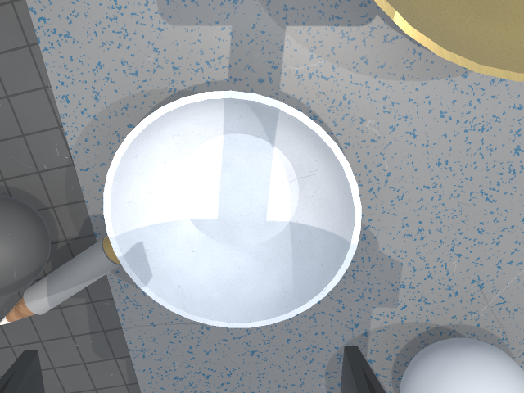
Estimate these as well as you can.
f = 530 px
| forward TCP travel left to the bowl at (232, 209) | 13 cm |
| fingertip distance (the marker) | 16 cm |
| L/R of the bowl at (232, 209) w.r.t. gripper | Right |
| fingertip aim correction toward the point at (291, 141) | 4 cm to the right, 3 cm up |
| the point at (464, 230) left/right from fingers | 13 cm to the right |
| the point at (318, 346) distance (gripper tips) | 17 cm |
